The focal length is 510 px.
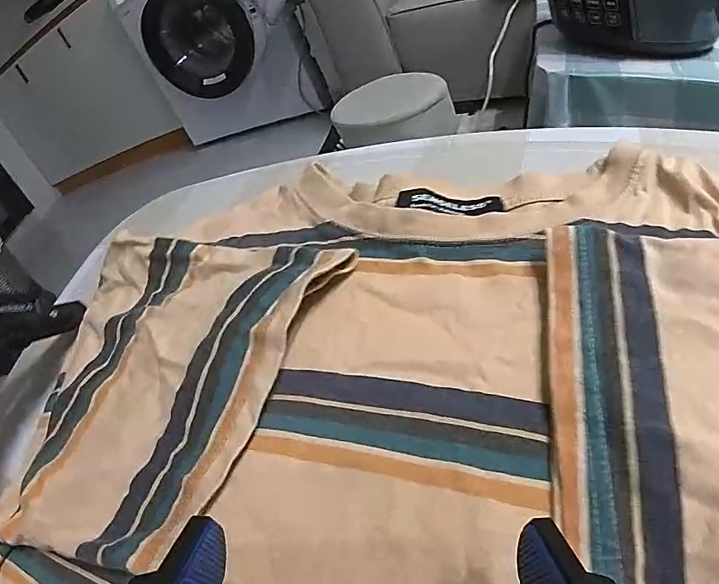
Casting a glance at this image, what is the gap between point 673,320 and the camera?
0.179 metres

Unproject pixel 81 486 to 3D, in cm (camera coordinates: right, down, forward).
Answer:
(-14.9, 9.6, 22.5)

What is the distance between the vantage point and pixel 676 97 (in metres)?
0.564

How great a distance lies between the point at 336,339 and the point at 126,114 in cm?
230.1

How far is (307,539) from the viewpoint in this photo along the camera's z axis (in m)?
0.173

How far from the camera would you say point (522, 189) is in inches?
11.00

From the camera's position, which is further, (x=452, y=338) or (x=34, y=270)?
(x=34, y=270)

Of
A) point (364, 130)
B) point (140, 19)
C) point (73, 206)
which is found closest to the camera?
point (364, 130)

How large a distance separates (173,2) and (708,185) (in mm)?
1873

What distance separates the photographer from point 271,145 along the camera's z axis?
178.8cm

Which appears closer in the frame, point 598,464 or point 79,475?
point 598,464

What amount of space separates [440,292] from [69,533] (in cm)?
22.3

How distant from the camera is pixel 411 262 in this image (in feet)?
0.861

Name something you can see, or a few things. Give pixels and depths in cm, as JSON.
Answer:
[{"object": "peach T-shirt", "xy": [431, 459], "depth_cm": 18.1}, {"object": "washing machine", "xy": [192, 46], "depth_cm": 169.8}]

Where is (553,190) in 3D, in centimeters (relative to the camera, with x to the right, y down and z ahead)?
(10.9, -6.1, 27.2)

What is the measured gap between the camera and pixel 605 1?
0.582m

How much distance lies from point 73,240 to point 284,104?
1063mm

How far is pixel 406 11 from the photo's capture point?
126.5 cm
